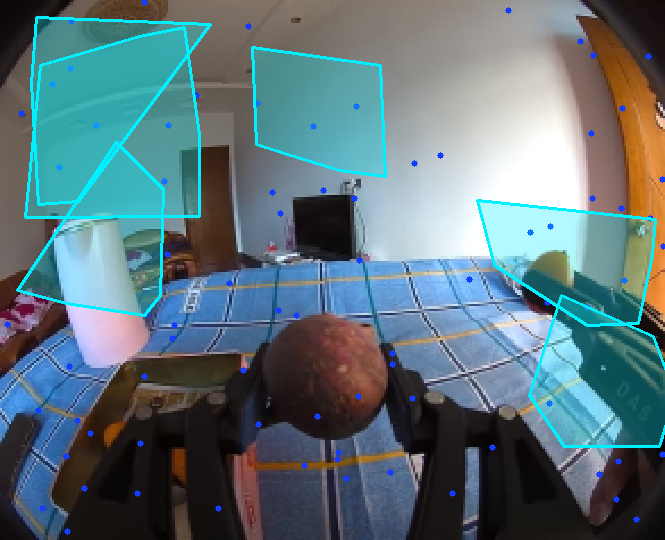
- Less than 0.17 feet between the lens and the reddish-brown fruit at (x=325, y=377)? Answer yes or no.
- No.
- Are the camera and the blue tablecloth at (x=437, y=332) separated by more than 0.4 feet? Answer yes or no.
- Yes.
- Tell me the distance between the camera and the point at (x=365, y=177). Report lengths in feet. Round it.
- 5 feet.
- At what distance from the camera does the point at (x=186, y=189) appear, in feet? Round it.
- 12 feet.
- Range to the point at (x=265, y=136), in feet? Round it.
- 9 feet.
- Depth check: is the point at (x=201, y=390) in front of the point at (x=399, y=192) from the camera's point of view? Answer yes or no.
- Yes.
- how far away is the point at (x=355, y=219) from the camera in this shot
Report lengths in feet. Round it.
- 6 feet.
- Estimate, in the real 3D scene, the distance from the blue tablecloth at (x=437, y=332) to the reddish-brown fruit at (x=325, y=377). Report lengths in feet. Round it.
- 1 foot.
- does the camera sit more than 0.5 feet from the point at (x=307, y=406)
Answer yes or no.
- No.
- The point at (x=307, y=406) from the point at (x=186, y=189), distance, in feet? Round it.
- 15 feet.
